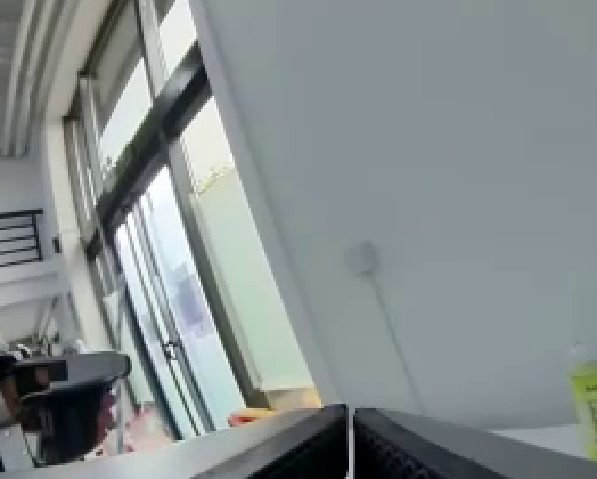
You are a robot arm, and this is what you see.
Pixel (172, 277) farther than pixel (465, 315) by in metres? Use a full sentence. Answer: Relative to the camera, pixel (172, 277) is deeper than pixel (465, 315) by 1.42m.
Estimate depth: the bottle. In metres, please. Use a full sentence. Answer: The bottle has a depth from the camera of 0.35m.
How much distance lies between pixel (409, 377) and pixel (172, 375), point to point in metres? Use a full sentence. Answer: In the real scene, pixel (409, 377) and pixel (172, 375) are separated by 1.88m, point to point.
